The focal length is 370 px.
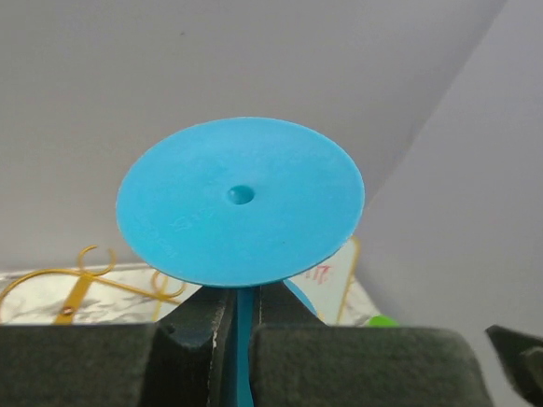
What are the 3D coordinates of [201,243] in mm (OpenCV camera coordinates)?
(-19, 11, 99)

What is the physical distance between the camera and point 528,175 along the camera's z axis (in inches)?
27.72

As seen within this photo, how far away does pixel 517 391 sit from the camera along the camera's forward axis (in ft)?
1.138

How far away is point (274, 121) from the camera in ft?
0.435

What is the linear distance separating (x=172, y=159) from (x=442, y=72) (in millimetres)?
839

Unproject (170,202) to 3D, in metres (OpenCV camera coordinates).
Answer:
(-0.030, 0.000, 0.110)

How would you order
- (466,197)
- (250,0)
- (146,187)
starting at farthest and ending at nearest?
(466,197) → (250,0) → (146,187)

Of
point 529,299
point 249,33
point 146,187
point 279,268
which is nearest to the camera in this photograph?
point 279,268

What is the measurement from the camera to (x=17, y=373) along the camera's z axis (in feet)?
0.100

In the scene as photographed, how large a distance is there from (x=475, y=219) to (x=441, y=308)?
0.227 metres

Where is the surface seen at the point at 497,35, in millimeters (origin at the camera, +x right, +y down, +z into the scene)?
(459, -342, 748)

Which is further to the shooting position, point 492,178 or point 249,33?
point 492,178

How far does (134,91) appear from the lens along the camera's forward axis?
21.16 inches

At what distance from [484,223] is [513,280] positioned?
4.96 inches

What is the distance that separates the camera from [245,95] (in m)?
0.624

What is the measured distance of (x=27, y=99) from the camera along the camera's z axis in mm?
485

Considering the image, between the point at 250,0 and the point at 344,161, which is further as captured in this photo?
the point at 250,0

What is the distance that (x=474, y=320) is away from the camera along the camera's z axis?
793 mm

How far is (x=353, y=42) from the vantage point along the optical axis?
645 mm

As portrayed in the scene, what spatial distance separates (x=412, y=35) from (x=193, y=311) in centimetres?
75.4

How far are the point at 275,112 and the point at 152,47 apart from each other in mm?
249

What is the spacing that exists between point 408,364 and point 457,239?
896 mm

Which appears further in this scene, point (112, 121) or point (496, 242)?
point (496, 242)
